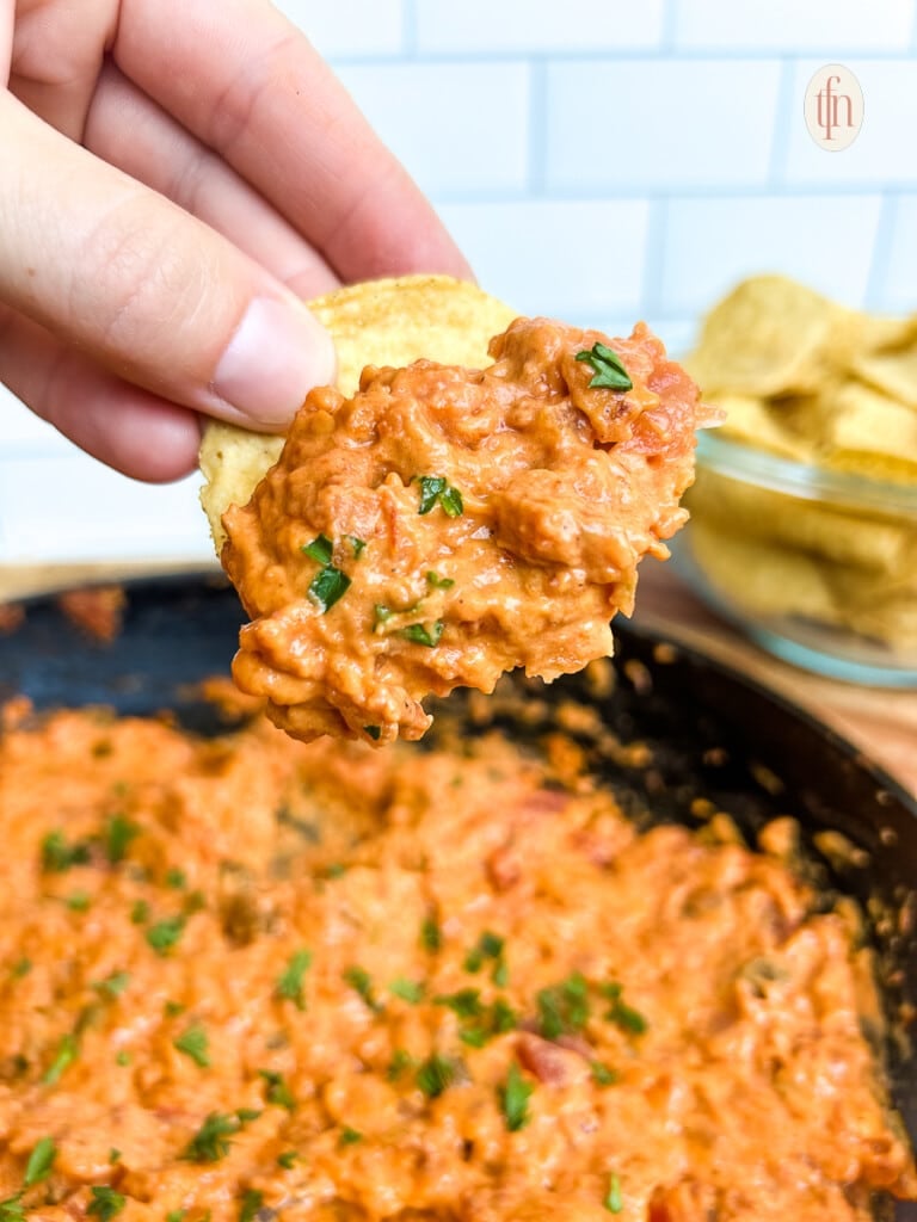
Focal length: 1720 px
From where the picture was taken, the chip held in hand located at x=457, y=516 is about 18.8 centimeters away.
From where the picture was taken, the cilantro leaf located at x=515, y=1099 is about 22.5 centimeters away.
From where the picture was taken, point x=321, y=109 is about 25.2 centimeters away.
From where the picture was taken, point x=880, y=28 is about 31.3 centimeters away.
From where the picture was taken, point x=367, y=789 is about 27.6 centimeters away.
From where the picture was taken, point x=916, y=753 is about 27.3 centimeters away.
